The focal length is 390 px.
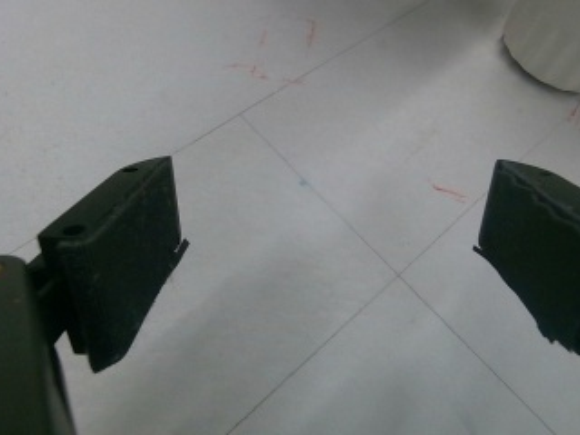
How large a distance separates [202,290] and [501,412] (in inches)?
4.08

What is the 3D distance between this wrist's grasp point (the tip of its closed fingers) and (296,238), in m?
0.039

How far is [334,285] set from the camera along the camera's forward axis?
5.39 inches

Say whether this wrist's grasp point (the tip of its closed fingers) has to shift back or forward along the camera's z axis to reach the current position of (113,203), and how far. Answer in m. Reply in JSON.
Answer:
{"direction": "back", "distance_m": 0.030}

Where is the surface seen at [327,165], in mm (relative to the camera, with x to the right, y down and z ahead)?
(15, -21, 159)

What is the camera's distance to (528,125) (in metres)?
0.171

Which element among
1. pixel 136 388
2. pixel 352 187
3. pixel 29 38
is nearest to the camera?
pixel 136 388

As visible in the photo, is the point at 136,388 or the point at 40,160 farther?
the point at 40,160

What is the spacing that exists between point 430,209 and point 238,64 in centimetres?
10.8

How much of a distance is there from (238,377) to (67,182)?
0.098 metres

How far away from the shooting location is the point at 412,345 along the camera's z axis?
0.129 meters

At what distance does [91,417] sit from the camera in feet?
0.382

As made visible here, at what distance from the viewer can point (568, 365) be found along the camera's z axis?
126 mm

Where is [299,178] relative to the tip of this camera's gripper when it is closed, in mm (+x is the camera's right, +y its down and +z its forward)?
(-5, -11, 48)

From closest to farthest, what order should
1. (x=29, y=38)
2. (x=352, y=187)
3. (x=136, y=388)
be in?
(x=136, y=388) < (x=352, y=187) < (x=29, y=38)

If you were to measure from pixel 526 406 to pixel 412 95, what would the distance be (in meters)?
0.130

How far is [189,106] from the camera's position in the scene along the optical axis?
0.170m

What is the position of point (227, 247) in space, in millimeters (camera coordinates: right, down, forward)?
(-22, 11, 142)

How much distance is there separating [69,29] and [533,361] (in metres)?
0.239

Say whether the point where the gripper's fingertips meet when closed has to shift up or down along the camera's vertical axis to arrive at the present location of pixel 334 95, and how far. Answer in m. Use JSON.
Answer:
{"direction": "up", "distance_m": 0.050}

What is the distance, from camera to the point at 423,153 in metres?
0.163

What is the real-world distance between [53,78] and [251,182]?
0.335 feet

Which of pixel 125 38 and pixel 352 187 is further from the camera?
pixel 125 38

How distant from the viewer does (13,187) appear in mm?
150

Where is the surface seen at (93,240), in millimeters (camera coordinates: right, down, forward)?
(-33, 4, 68)

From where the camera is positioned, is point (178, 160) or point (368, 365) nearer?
point (368, 365)

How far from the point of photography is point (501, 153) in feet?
0.538
